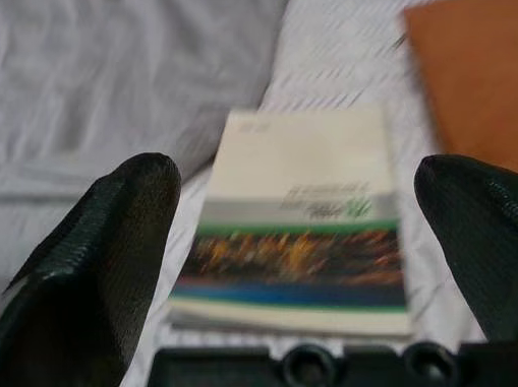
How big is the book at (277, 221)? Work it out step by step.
True size ≈ 20.5 cm
Endpoints: (199, 221), (398, 221)
Size in pixels = 398 − 199 = 199 px
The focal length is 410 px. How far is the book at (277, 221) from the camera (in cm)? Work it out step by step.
Distance from the camera = focal length × true size / size in pixels = 410 × 20.5 / 199 = 42.2 cm
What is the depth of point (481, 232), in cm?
7.6
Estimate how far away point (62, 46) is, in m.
0.820
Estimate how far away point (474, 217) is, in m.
0.078
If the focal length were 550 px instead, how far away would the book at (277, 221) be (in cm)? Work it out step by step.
Distance from the camera = focal length × true size / size in pixels = 550 × 20.5 / 199 = 56.7 cm
